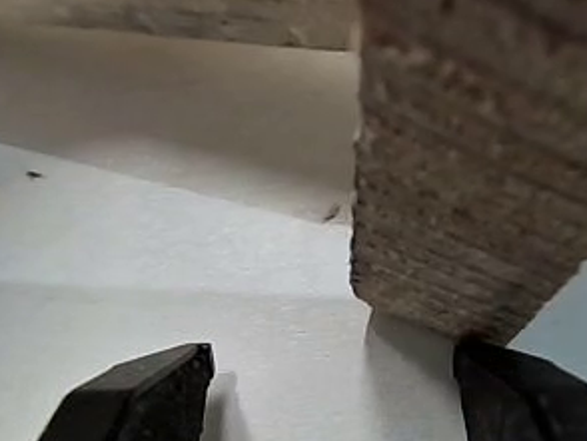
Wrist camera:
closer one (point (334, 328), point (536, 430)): Point (536, 430)
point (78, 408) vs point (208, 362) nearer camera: Point (78, 408)
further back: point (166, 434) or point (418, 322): Point (418, 322)
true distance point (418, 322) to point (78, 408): 5.7 cm
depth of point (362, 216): 7.2 cm
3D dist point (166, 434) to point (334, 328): 4.0 cm
